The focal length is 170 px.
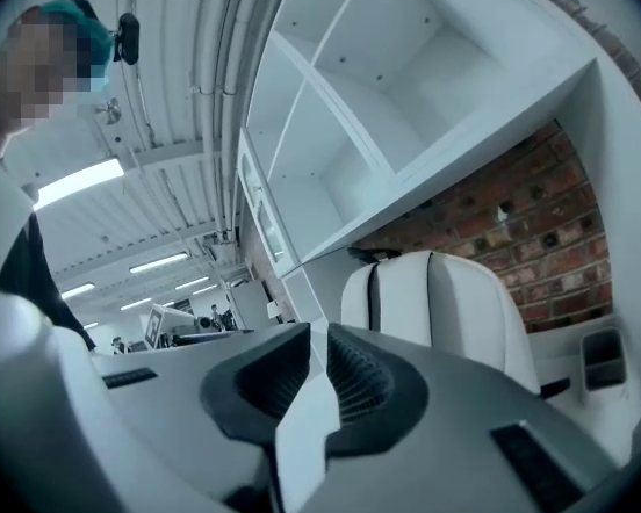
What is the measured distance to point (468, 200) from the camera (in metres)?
0.353

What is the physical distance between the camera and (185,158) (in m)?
1.354

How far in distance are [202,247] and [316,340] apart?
11.973ft

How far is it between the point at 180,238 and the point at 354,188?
3486 mm

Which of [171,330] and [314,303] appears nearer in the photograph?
[171,330]

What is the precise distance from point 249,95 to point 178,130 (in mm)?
914

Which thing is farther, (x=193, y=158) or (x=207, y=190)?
(x=207, y=190)

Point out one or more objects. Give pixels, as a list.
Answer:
- red brick wall (533, 225)

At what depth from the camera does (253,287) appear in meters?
2.701

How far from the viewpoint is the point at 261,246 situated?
222.5 centimetres

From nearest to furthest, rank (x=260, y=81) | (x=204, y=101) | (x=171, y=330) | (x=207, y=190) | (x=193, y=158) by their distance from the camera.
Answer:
1. (x=171, y=330)
2. (x=260, y=81)
3. (x=204, y=101)
4. (x=193, y=158)
5. (x=207, y=190)

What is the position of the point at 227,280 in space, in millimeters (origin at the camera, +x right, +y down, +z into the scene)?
(-1888, 508, 3333)

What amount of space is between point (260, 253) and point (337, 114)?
92.14 inches

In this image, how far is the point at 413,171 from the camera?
0.619ft

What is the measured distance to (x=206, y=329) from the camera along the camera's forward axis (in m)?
0.247

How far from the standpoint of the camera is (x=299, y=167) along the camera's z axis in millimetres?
580

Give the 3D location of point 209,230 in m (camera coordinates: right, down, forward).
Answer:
(-2.180, -0.478, 3.095)

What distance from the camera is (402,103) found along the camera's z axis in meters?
0.331
